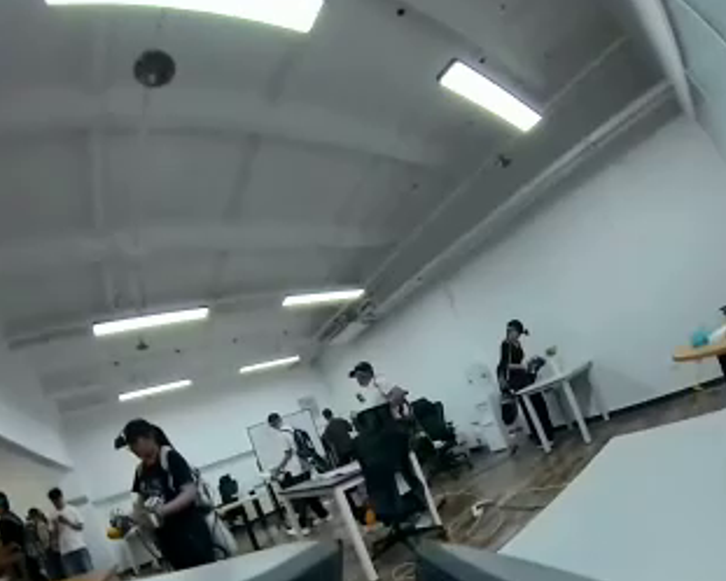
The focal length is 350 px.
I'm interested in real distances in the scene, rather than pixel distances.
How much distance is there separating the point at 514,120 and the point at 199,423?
6472 millimetres

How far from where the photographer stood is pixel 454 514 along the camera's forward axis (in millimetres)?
2735

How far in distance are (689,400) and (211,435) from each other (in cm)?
708.0

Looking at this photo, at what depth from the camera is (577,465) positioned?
2568 mm

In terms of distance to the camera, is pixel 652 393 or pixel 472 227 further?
pixel 472 227

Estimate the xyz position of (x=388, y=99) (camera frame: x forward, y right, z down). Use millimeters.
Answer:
(3531, 242, -1954)

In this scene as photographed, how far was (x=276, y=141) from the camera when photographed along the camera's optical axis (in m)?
3.56

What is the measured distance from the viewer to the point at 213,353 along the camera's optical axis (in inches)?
249.02

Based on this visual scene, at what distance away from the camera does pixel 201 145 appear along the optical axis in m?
3.25

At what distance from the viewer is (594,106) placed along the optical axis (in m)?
3.19

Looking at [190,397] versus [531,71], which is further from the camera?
[190,397]

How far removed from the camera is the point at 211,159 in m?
3.43

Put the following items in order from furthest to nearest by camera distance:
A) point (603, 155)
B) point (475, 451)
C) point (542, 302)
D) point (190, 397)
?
point (190, 397) → point (475, 451) → point (542, 302) → point (603, 155)

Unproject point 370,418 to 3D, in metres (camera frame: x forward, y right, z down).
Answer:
(2.486, 0.047, 0.944)

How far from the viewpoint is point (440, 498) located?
3.35 m

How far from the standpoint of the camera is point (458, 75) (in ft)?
7.52

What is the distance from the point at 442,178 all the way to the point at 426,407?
326.9 cm

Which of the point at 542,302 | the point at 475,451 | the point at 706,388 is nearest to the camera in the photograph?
the point at 706,388

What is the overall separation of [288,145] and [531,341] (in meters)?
3.77

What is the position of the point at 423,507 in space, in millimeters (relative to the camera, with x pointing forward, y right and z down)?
(2393, 478, 1691)

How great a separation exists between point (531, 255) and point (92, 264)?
5.34 m

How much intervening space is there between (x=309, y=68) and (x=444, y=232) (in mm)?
2831

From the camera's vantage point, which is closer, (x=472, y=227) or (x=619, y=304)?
(x=619, y=304)
